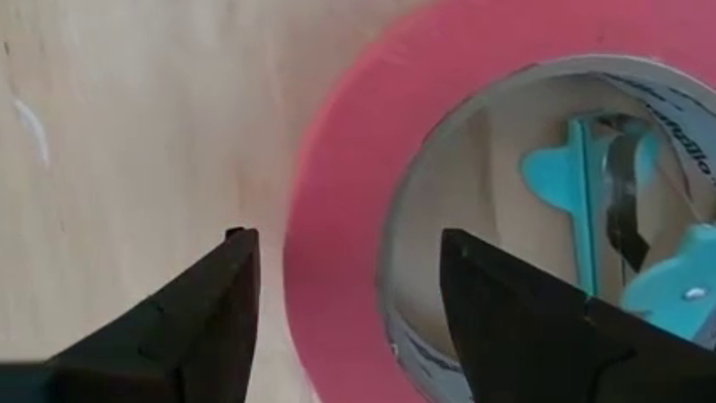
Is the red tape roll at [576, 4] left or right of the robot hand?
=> right
